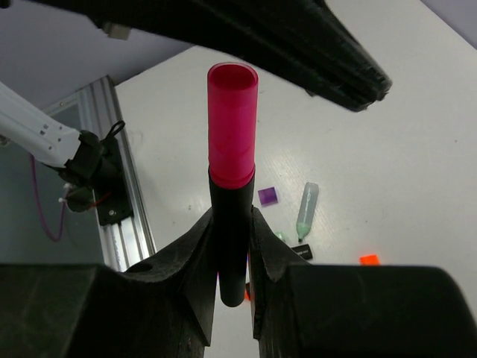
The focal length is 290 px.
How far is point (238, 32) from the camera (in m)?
0.063
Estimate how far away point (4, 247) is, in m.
0.613
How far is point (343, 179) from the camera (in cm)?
50.6
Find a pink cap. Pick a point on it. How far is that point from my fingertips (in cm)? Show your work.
Where the fingertips would meet: pixel (233, 214), depth: about 14.9 cm
Pink cap: pixel (232, 82), depth: about 8.1 cm
Forward = object depth - fingertip depth = 8.1 - 14.9 = -6.8 cm
Right of the fingertips: about 0.2 cm
Down from the fingertips: about -4.5 cm
Total distance = sqrt(forward^2 + right^2 + down^2) = sqrt((-6.8)^2 + 0.2^2 + (-4.5)^2) = 8.2 cm
